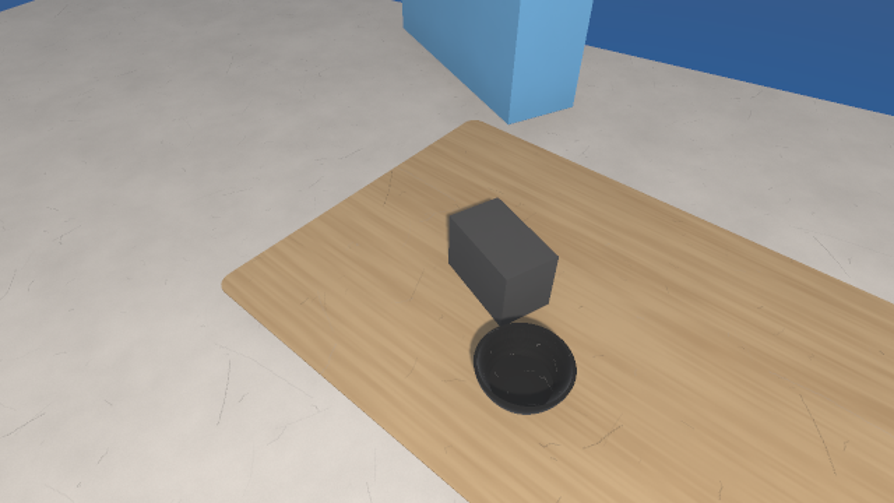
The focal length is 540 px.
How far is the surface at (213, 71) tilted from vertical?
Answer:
90°.
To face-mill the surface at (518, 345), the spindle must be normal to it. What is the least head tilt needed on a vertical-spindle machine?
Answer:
62°.
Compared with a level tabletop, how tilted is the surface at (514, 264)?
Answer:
0°.
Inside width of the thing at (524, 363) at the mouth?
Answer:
0.050 meters.
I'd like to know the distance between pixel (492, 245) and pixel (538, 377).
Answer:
0.079 meters.
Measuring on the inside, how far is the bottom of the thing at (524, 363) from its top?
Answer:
0.018 meters.
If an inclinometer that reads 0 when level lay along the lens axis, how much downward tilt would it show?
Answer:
45°.
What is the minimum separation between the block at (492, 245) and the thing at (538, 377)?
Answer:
0.014 meters.
